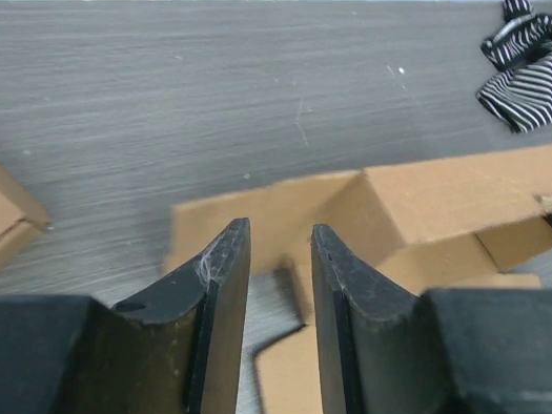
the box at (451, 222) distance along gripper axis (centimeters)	6
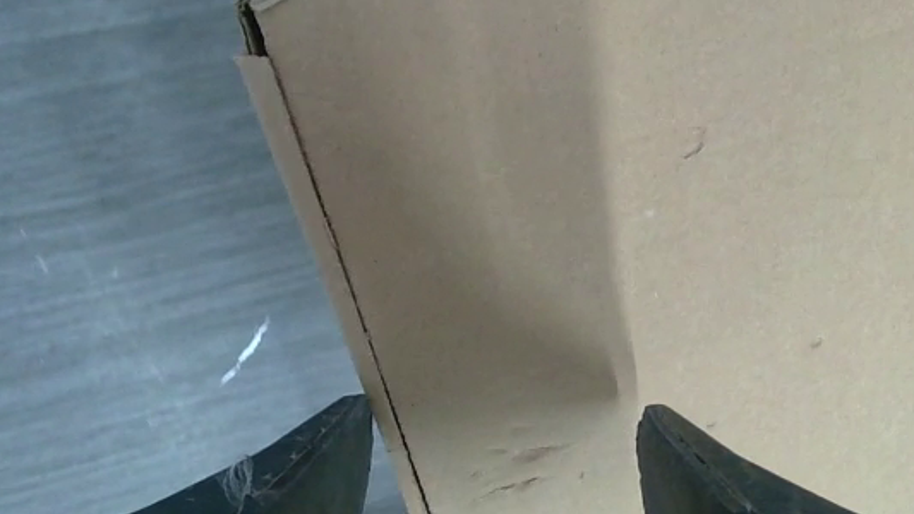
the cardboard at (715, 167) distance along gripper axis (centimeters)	4
